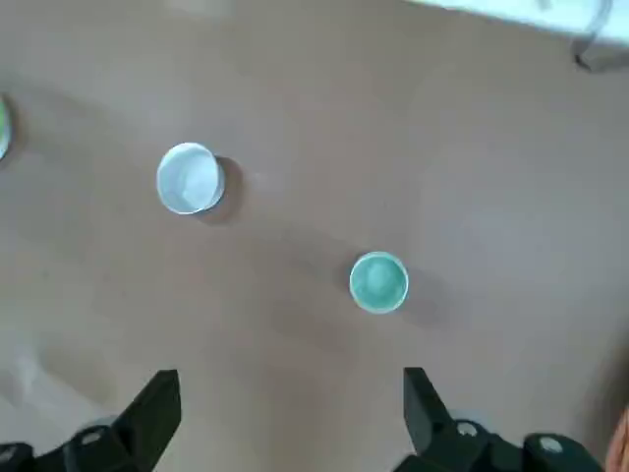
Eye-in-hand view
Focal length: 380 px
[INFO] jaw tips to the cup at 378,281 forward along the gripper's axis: 39.9 cm
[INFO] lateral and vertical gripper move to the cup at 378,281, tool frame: Right: 10.0 cm, down: 5.6 cm
